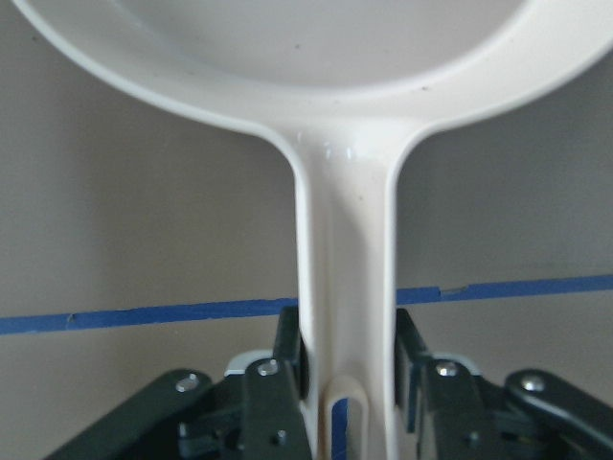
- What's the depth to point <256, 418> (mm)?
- 90 millimetres
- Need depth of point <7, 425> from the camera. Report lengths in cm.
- 23.5 centimetres
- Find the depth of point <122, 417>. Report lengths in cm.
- 9.1 centimetres
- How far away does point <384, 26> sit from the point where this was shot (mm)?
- 189 millimetres
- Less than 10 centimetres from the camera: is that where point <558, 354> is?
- No
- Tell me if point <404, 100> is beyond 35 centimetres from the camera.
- No
